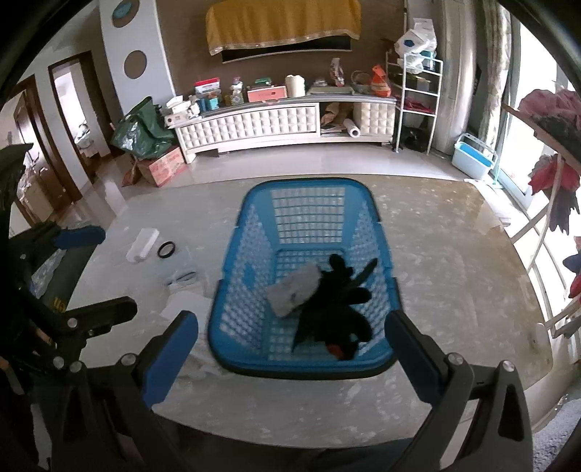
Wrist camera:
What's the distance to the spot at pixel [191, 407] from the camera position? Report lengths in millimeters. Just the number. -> 230
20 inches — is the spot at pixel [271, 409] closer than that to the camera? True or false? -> true
